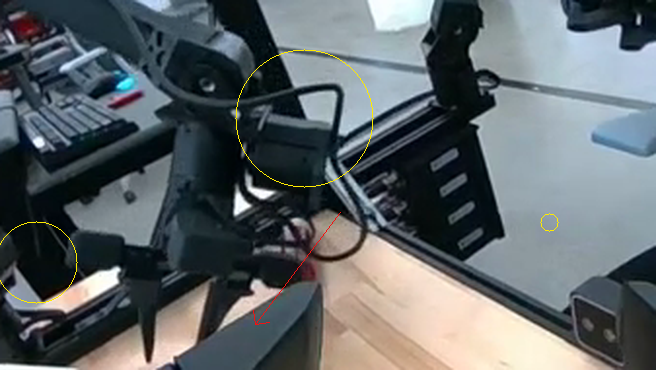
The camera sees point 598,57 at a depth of 2.988m.
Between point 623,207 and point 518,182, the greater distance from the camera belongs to point 518,182.
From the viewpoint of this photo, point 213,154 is 0.543m away.
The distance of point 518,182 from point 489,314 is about 1.847m.
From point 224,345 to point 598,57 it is 3.275m.
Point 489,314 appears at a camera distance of 0.493m.
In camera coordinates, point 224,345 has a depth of 0.081m.
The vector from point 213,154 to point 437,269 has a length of 0.222m.
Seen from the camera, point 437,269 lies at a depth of 0.572m.
